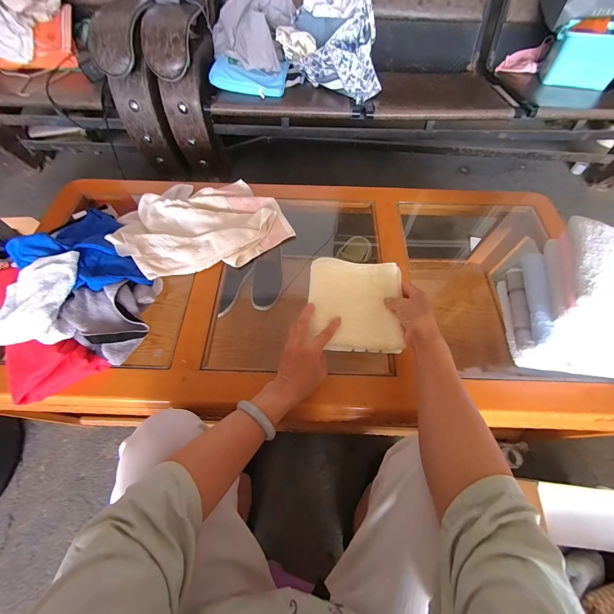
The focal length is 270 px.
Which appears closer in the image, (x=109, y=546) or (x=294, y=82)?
(x=109, y=546)

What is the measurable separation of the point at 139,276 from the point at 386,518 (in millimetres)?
570

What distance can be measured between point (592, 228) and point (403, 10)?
1.306 meters

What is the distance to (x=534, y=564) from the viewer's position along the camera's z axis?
22.3 cm

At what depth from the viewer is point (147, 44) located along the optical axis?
816mm

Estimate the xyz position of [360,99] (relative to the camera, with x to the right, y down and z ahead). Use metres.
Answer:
(0.198, -0.765, 1.008)

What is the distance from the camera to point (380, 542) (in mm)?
373

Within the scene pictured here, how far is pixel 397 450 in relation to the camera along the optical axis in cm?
42.4

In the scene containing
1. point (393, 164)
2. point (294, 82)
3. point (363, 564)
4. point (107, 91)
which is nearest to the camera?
point (363, 564)

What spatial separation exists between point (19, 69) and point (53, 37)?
6.89 inches

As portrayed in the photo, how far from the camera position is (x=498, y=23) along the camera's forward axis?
114.4 cm

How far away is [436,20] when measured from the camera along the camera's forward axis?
3.730 ft

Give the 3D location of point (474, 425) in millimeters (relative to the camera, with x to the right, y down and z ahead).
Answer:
(193, 136, 313)

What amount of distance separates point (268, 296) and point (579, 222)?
2.392 ft

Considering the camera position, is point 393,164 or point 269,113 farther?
point 393,164

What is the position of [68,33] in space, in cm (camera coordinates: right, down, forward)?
(-93.4, -107.1, 106.8)

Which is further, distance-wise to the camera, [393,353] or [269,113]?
[269,113]

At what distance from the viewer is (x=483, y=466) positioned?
29.2 cm

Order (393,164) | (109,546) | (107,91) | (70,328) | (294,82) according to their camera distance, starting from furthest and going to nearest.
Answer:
(393,164)
(294,82)
(107,91)
(70,328)
(109,546)

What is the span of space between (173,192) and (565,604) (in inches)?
34.50

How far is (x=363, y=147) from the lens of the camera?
1.239 m

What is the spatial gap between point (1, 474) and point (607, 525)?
1421 millimetres

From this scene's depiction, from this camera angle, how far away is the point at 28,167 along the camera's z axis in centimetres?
127.5
